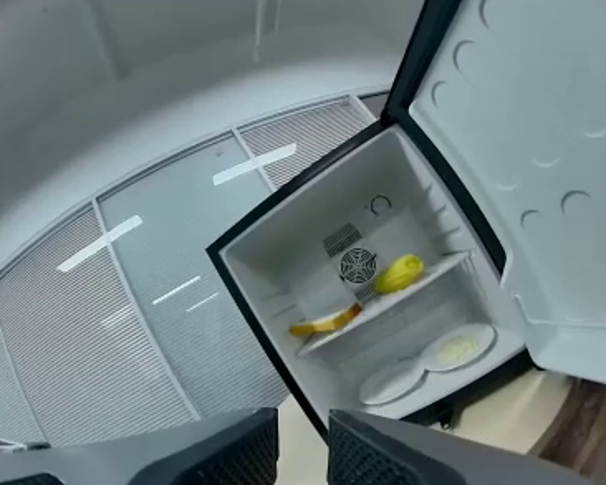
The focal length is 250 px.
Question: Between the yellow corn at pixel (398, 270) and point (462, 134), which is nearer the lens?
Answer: point (462, 134)

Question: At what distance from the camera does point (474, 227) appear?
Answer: approx. 0.33 meters

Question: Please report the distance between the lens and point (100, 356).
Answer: approx. 1.15 meters

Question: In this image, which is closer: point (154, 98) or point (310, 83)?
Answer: point (154, 98)

